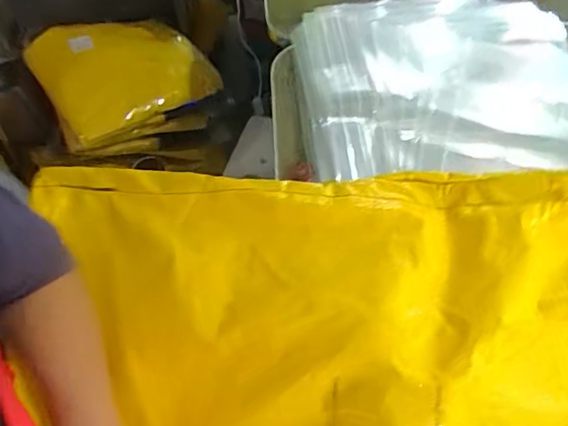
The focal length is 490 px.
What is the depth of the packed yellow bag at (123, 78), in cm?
86.2
